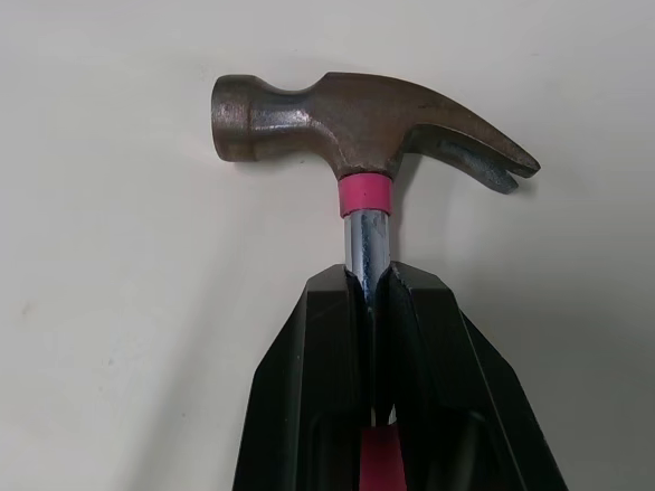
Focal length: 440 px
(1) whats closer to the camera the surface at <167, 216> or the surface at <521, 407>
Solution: The surface at <521, 407> is nearer the lens.
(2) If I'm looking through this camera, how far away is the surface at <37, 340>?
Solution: Around 10.1 cm.
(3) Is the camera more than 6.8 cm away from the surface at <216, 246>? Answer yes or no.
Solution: Yes.
